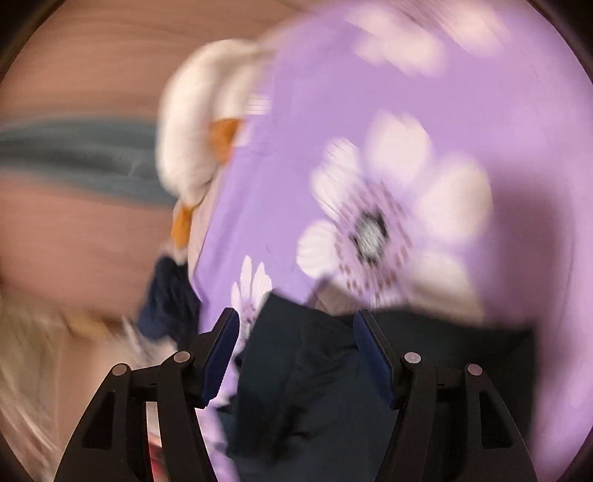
Out of the spot at [189, 189] and the spot at [383, 437], the one further from the camera is the spot at [189, 189].
Of the spot at [351, 174] and the spot at [482, 240], the more remote from the camera is the spot at [351, 174].
Depth comparison of the spot at [119, 289] and the spot at [260, 118]: the farther is the spot at [119, 289].
